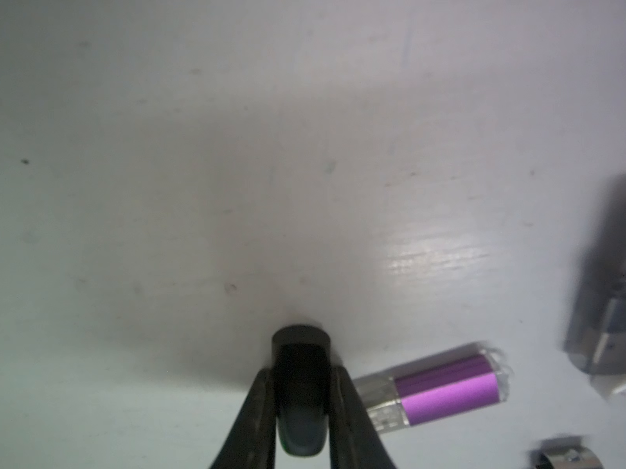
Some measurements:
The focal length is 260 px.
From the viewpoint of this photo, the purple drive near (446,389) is nine centimetres away.
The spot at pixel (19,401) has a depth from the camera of nine centimetres.
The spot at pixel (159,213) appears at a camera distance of seven centimetres.
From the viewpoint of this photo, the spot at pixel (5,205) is seven centimetres away.
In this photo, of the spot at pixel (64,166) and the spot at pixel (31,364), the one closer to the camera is the spot at pixel (64,166).
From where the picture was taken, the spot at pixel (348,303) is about eight centimetres away.
